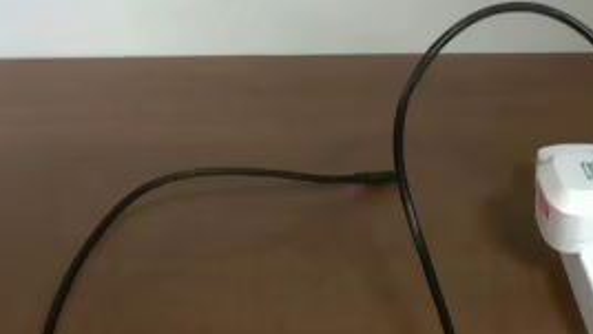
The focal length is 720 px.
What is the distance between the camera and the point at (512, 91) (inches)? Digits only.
21.4
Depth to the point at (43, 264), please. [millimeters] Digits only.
402
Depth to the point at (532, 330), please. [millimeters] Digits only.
329
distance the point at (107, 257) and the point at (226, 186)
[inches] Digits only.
3.4
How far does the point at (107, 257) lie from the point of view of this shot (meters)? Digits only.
0.402
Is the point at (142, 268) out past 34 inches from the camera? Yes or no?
No
